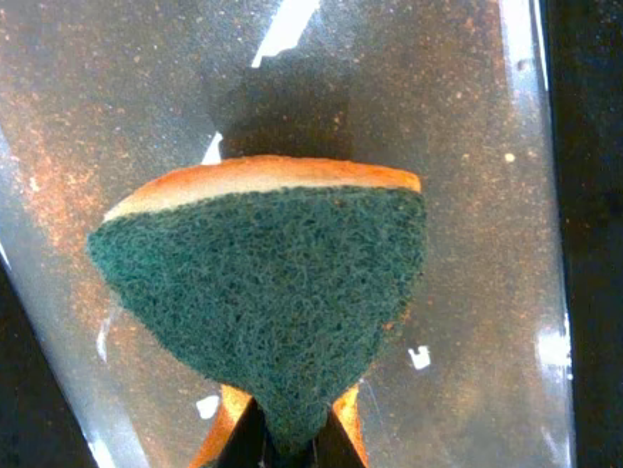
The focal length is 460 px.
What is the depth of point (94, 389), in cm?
15.9
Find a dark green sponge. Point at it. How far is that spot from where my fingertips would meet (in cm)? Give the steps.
Where the fingertips would meet: pixel (286, 423), depth ≈ 9.5 cm
Dark green sponge: pixel (261, 276), depth ≈ 7.5 cm
Ahead = object depth − fingertip depth = 7.5 − 9.5 = -2.0 cm
Right of the fingertips ≈ -0.4 cm
Down from the fingertips ≈ -3.1 cm
Distance = √(ahead² + right² + down²) = √((-2.0)² + (-0.4)² + (-3.1)²) = 3.7 cm
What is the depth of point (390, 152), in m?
0.133
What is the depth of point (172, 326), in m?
0.081
